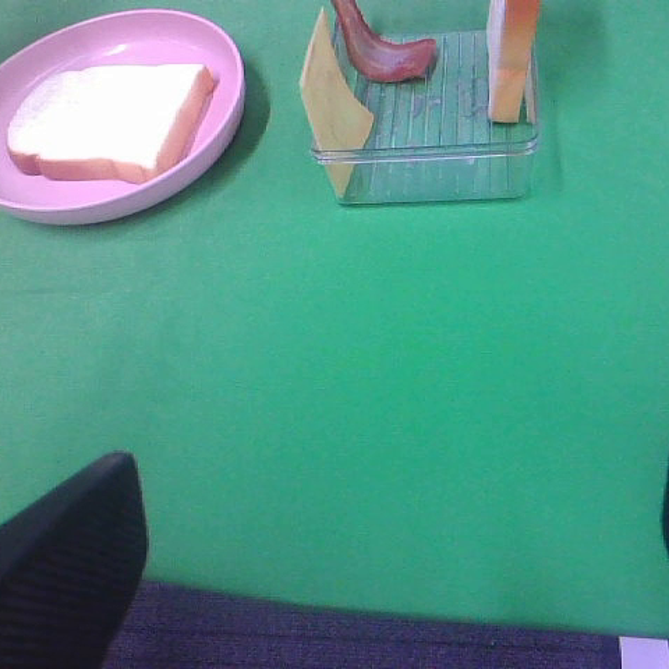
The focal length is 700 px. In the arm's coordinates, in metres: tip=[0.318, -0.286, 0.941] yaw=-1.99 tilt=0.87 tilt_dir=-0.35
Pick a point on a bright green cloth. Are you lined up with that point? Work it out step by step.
Bright green cloth: at (406, 389)
Going straight down, the gripper lands at: (419, 614)
Gap right in the image ≈ -0.004 m
Gap up in the image ≈ 0.109 m
Image right, in the arm's axes = (cos(yaw), sin(yaw)) = (cos(-1.99), sin(-1.99)) = (-0.407, -0.913)
Image up, in the arm's axes = (-sin(yaw), cos(yaw)) = (0.913, -0.407)
Move = gap right × image right + gap up × image up = -0.004 × (-0.407, -0.913) + 0.109 × (0.913, -0.407) = (0.101, -0.041) m
Target = tip + move = (0.318, -0.286) + (0.101, -0.041) = (0.419, -0.327) m
Distance to move = √(0.101² + (-0.041)²) = 0.109 m
Lined up (within 0.02 m)? 0.109 ≥ 0.02, so no
